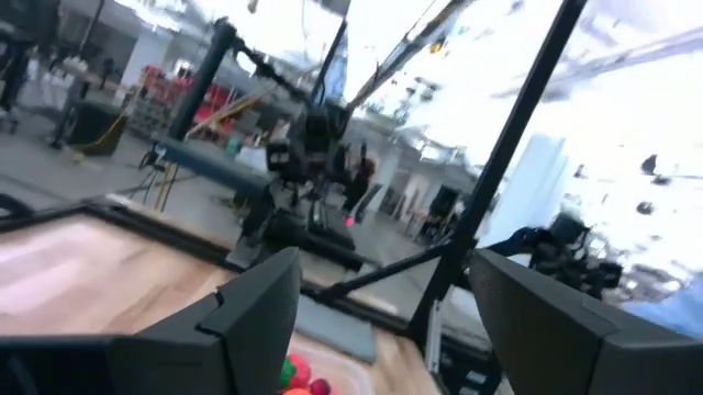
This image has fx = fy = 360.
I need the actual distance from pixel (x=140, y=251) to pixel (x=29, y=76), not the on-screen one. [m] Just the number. 3.95
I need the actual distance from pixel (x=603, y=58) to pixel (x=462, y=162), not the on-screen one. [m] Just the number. 1.71
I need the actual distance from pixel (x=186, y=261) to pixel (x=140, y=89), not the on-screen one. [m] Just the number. 4.03
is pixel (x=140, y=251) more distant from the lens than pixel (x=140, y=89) No
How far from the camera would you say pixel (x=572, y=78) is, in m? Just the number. 3.68
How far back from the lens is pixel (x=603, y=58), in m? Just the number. 3.46
